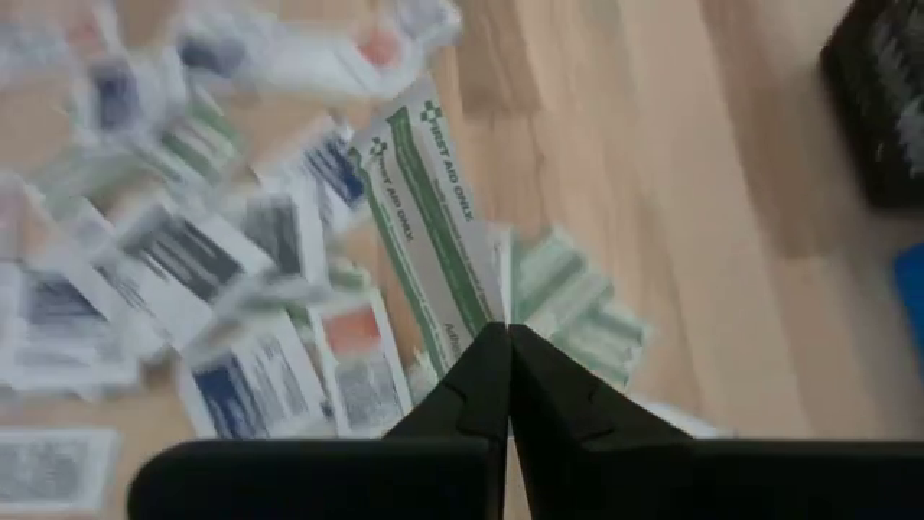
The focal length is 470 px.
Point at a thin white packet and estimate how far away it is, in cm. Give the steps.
Pixel: (357, 348)
Endpoints: (324, 376), (398, 356)
Span in pixels = √((398 - 324)² + (376 - 356)²) = 77 px
Physical span ≈ 3.1 cm
Distance from the camera = focal length × physical span / span in pixels = 470 × 3.1 / 77 = 18.9 cm
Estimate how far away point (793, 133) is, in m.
0.230
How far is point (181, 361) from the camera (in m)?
0.193
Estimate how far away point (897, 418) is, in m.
0.197
